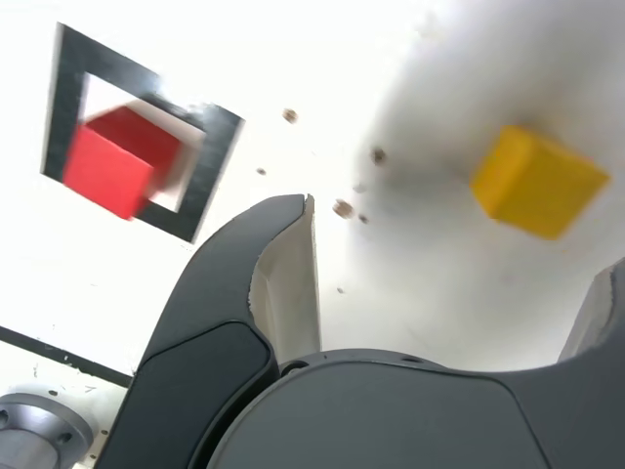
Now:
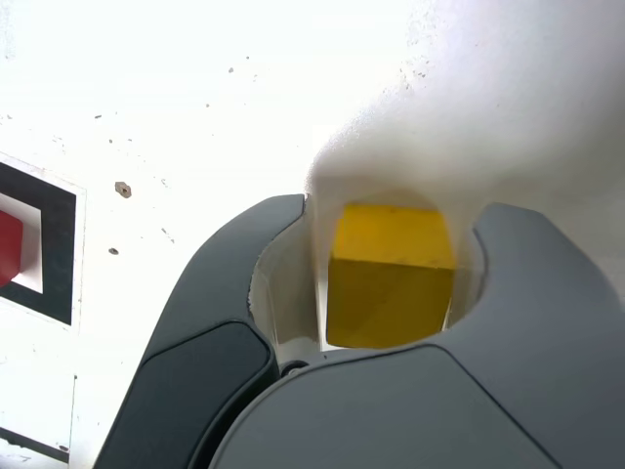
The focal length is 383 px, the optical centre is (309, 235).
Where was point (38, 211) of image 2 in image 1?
[200, 132]
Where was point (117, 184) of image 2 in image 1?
[284, 110]
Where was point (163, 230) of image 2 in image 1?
[314, 152]
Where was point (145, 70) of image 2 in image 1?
[342, 16]
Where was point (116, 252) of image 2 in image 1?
[263, 172]
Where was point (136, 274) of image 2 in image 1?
[275, 192]
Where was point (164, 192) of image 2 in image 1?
[326, 119]
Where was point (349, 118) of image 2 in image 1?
[493, 67]
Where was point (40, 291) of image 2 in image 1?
[174, 210]
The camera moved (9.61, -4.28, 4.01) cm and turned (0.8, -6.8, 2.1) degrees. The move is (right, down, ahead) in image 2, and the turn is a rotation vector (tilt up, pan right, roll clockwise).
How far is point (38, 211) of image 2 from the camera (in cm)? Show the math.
Match in image 1: (200, 132)
Lens distortion: small
Corrected for the turn = (200, 132) rotated by (-0.8, 6.8, -2.1) degrees = (245, 143)
Shift in x = 245 - 38 = 207 px
Pixels from centre = 245 - 309 = -64 px
Depth = (focal length · move right - pixels from centre · move ahead) / shift = (383 · 9.61 - (-64) · 4.01) / 207 = (3680.63 - (-256.64)) / 207 = 3937.27 / 207 = 19.0 cm
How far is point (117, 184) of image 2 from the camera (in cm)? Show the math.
Match in image 1: (284, 110)
Lens distortion: small
Corrected for the turn = (284, 110) rotated by (-0.8, 6.8, -2.1) degrees = (325, 116)
Shift in x = 325 - 117 = 208 px
Pixels from centre = 325 - 309 = 16 px
Depth = (focal length · move right - pixels from centre · move ahead) / shift = (383 · 9.61 - 16 · 4.01) / 208 = (3680.63 - 64.16) / 208 = 3616.47 / 208 = 17.4 cm
